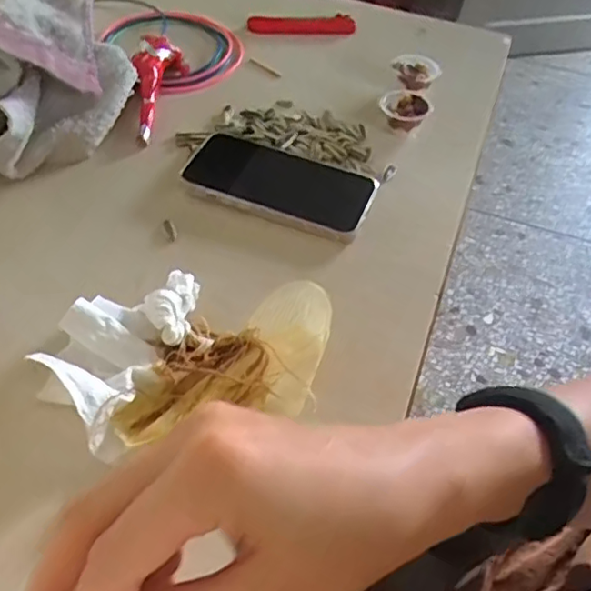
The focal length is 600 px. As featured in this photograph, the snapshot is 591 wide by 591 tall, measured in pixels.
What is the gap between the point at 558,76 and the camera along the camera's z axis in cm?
187.4

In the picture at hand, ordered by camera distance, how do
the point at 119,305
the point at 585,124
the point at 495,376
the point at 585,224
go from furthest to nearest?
the point at 585,124 → the point at 585,224 → the point at 495,376 → the point at 119,305

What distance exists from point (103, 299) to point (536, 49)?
6.898 ft

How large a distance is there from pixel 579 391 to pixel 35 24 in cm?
45.1

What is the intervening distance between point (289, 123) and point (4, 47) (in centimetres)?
21.9

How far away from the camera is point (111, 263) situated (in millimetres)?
422

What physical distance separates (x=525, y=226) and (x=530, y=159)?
230 millimetres

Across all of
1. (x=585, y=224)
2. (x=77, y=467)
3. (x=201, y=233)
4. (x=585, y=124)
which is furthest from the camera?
(x=585, y=124)

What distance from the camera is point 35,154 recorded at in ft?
1.499

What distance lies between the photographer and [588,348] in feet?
4.110

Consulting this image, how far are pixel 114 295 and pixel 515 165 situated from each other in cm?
138.2

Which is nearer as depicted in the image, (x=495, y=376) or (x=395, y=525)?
(x=395, y=525)

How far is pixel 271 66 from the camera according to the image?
22.27 inches

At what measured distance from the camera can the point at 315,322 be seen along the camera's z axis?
369mm

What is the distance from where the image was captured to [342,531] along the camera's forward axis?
183 millimetres

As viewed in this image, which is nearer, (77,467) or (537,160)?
(77,467)

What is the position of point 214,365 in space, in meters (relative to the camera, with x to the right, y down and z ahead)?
(-0.047, 0.040, 0.348)

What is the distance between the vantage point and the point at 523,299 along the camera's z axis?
1.320 meters

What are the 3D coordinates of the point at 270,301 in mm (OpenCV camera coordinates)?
(-16, 4, 380)

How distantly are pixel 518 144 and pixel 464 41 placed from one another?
106.8 centimetres

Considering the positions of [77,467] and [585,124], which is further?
[585,124]

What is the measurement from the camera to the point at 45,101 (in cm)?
45.5

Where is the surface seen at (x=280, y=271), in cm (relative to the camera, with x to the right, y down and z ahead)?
(-1.1, -1.7, 42.6)
